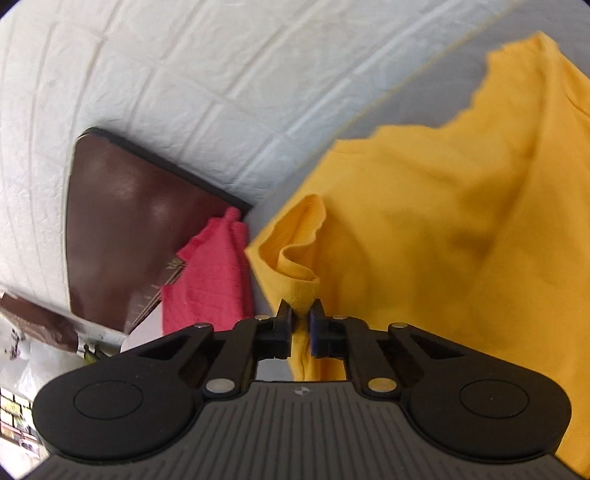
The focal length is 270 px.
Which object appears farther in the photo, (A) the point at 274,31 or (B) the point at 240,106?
(B) the point at 240,106

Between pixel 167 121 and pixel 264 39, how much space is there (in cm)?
13.5

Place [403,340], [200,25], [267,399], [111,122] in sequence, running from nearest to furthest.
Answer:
[267,399]
[403,340]
[200,25]
[111,122]

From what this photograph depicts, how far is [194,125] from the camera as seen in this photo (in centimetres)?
26.3

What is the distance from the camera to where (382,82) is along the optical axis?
0.751 ft

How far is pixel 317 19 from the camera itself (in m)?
0.18

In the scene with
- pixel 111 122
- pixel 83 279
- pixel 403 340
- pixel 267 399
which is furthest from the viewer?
pixel 83 279

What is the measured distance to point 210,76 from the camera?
0.22m

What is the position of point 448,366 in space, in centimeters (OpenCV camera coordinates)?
(4.0, 3.3, 6.0)

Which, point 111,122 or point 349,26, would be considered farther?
point 111,122

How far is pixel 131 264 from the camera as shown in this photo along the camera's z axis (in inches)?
17.56

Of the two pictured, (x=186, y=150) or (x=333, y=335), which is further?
(x=186, y=150)

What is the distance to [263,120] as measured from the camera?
0.26m

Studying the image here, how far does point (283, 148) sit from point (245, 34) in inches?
5.31

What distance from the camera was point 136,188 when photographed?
0.30 m

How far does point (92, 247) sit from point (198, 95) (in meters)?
0.36

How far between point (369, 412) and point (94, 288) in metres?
0.71

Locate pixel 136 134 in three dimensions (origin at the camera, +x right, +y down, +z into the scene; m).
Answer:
(-0.186, -0.126, 0.259)

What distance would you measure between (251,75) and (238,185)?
0.475 feet

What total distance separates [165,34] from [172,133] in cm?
11.6

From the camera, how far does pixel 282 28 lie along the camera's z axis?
0.18 metres

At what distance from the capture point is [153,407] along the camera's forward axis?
4.6 cm

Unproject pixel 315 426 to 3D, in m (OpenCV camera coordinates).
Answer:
(0.003, 0.037, 0.047)
